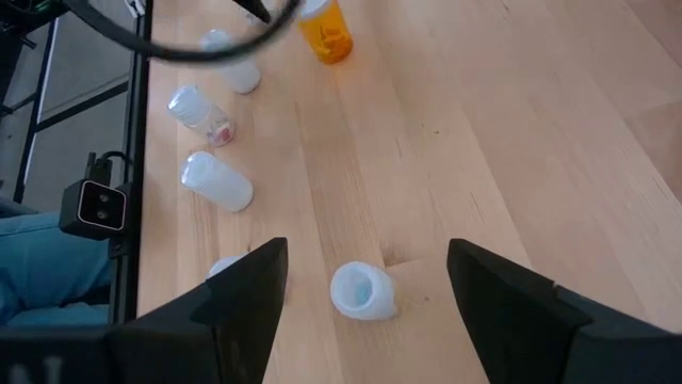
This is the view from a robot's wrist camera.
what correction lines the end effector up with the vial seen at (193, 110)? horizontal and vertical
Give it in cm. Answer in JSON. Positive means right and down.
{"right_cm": -14.2, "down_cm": -1.6}

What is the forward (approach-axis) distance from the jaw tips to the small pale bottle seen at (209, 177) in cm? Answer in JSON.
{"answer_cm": 16.1}

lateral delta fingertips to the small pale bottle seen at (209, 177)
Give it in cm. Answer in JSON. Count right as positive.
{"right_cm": -11.3}

